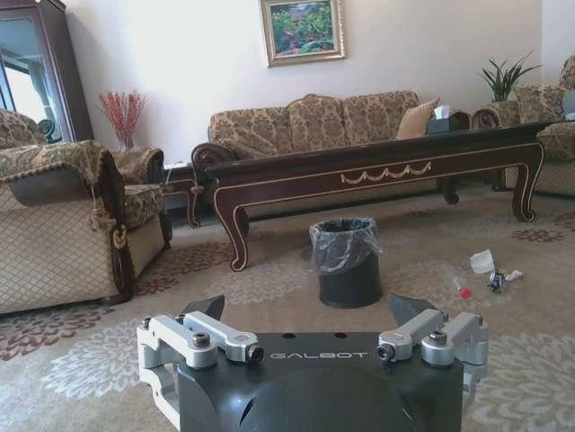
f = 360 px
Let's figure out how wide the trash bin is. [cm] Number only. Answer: 21.6
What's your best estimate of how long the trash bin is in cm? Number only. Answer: 33.6
